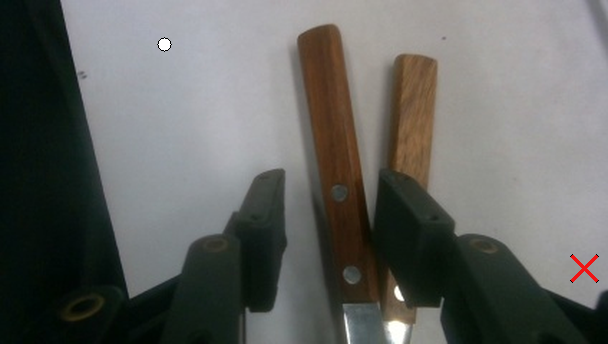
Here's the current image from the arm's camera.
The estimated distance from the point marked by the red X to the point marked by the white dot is eight inches.
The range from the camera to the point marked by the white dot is five inches.
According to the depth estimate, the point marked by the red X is five inches from the camera.
